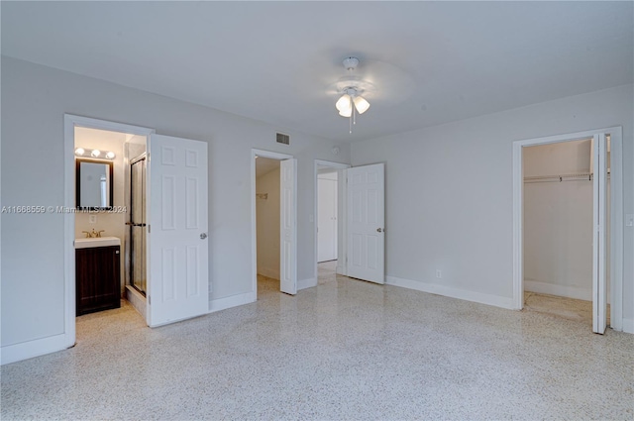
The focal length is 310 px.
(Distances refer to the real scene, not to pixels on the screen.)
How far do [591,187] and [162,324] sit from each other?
19.2ft

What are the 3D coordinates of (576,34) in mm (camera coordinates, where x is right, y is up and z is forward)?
(1887, 1285, 2254)

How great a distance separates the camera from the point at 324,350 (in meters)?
2.81

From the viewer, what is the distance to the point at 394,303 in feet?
13.8

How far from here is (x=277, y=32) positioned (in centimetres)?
225

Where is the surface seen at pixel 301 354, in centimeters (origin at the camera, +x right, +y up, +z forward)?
(-14, -127, 274)

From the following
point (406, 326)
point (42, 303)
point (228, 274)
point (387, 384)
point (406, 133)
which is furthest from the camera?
point (406, 133)

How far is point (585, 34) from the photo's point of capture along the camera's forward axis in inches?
88.8

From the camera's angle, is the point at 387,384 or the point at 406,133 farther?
the point at 406,133

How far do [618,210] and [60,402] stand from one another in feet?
17.0

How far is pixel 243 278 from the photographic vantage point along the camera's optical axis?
4188mm

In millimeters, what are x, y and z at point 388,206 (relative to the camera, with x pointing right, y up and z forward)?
(1226, 68, 5281)

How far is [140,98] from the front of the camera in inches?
130

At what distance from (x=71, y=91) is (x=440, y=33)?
10.7ft

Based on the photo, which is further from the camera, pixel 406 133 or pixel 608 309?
pixel 406 133

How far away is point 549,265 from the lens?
4695mm

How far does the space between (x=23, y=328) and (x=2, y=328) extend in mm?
129

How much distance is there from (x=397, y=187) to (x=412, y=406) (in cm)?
364

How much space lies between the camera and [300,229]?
496 cm

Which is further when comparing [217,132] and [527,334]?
[217,132]

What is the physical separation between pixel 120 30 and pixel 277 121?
2357mm

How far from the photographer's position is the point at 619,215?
325 centimetres

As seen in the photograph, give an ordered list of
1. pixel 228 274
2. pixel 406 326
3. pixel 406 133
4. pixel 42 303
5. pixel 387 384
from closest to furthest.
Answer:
pixel 387 384
pixel 42 303
pixel 406 326
pixel 228 274
pixel 406 133
